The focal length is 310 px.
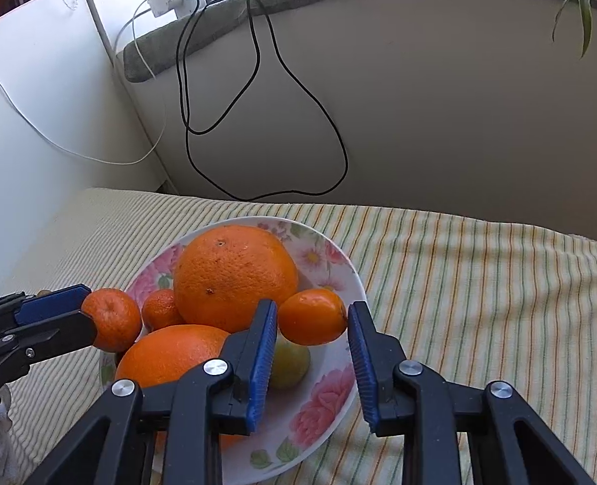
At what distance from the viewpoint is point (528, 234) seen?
17.3 centimetres

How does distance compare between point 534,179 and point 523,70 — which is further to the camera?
point 534,179

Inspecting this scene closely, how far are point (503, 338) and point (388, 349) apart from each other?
0.368 feet

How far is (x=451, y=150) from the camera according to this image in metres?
0.351

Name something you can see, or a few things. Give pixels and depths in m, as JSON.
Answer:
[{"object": "yellow-green fruit", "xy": [291, 363], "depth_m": 0.143}, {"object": "mandarin", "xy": [112, 320], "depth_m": 0.146}, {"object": "small orange fruit", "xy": [312, 315], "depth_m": 0.105}, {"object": "floral plate", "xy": [323, 411], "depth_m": 0.123}]

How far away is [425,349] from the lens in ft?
0.507

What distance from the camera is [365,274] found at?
20.1 cm

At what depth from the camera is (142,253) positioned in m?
0.278

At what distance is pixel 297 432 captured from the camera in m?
0.121

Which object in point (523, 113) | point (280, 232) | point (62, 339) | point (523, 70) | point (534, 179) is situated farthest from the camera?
point (534, 179)

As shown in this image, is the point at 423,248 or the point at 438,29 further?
the point at 438,29

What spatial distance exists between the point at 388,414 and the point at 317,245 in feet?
0.439

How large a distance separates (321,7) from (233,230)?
0.941 feet

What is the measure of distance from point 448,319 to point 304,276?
0.091 metres

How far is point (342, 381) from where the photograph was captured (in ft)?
0.425

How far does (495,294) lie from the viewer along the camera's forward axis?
0.159 metres

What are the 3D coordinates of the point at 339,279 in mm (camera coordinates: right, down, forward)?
(23, 20, 170)

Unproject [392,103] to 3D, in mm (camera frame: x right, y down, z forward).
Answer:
(115, -171, 339)
